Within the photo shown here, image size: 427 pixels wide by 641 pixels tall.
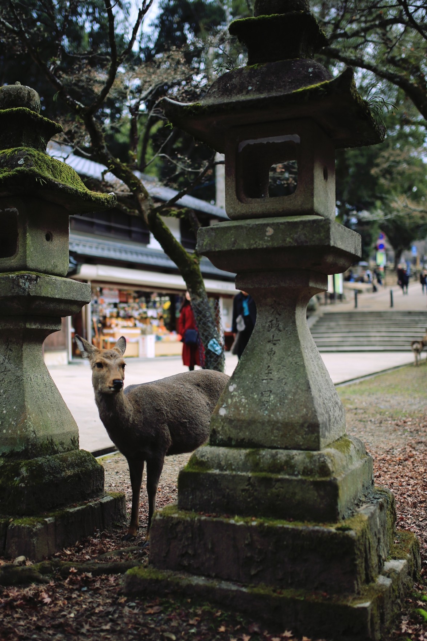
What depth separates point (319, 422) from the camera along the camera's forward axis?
10.2 ft

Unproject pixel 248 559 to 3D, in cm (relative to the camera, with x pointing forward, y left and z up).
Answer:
(293, -18, -121)

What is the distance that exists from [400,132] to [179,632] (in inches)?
1232

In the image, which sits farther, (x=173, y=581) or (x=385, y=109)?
(x=385, y=109)

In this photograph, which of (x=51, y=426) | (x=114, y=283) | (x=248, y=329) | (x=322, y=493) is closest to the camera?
(x=322, y=493)

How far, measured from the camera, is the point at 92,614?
2.98 meters

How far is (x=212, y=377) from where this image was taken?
5.03m

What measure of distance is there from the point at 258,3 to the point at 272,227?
137 cm

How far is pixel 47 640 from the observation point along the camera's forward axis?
270 centimetres

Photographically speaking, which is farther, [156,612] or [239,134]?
[239,134]

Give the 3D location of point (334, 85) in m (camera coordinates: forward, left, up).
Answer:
(2.98, -0.61, 1.18)

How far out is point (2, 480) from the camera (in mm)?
3771

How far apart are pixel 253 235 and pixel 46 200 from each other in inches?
68.4

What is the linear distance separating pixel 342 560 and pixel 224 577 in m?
0.63

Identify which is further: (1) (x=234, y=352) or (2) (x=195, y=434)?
(1) (x=234, y=352)

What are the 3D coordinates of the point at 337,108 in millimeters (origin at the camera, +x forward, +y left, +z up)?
(3157, -662, 1132)

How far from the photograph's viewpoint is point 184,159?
12.6m

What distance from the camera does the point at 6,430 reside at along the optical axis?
13.0 feet

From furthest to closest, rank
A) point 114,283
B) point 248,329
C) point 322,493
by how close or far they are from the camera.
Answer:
point 114,283, point 248,329, point 322,493

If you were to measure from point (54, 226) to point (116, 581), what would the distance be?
2.50 metres

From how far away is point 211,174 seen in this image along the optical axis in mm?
12907

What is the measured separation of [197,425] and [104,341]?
1691 cm

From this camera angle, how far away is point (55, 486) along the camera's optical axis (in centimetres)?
389
